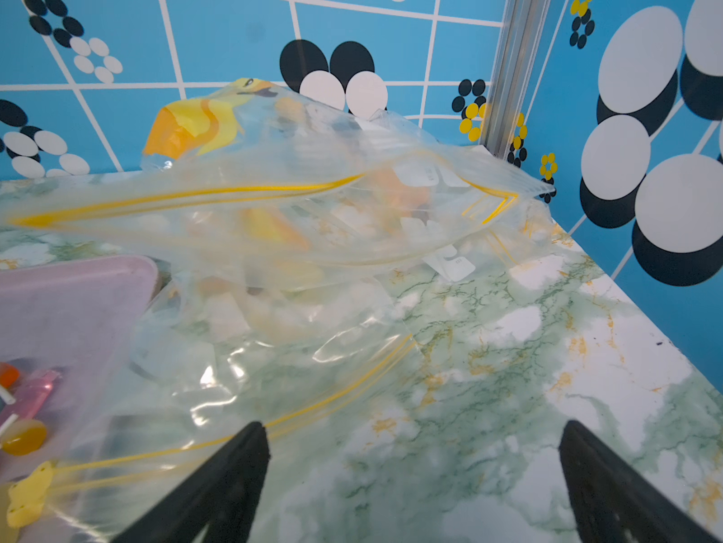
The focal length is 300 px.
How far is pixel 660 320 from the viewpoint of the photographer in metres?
0.25

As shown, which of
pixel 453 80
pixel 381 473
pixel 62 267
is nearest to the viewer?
pixel 381 473

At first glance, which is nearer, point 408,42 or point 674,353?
point 674,353

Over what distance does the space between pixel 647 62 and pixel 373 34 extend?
291mm

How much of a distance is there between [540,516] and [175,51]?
1.600 feet

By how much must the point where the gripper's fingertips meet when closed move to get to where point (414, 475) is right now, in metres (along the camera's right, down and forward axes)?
(0.014, 0.051, 0.064)

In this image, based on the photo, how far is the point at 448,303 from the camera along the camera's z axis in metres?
0.23

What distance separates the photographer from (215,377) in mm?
201

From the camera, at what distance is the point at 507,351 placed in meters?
0.20

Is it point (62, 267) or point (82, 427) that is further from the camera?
point (62, 267)

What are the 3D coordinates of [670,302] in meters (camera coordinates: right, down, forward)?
(0.283, 0.027, 0.239)

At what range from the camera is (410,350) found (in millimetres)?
205

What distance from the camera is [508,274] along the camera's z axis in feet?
0.82

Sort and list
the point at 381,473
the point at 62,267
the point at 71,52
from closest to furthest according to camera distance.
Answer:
the point at 381,473, the point at 62,267, the point at 71,52

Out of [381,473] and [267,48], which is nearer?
[381,473]

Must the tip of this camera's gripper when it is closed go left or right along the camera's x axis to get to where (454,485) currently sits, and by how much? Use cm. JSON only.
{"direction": "right", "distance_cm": 3.4}

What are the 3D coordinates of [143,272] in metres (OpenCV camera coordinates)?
(-0.164, 0.000, 0.260)

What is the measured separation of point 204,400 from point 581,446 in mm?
190

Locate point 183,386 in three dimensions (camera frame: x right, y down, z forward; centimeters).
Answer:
(-10.3, 6.3, 19.8)

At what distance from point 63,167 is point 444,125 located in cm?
48.3

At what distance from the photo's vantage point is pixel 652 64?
0.761 ft

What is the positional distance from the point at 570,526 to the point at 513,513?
0.03 meters

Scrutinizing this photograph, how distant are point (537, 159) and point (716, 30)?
0.645 feet

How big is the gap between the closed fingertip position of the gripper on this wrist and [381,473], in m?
0.08

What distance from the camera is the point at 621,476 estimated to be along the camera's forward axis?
6.4 centimetres

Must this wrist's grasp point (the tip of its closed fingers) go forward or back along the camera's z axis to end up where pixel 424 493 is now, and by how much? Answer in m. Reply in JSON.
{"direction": "forward", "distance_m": 0.058}

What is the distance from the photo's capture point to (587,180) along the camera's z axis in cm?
30.9
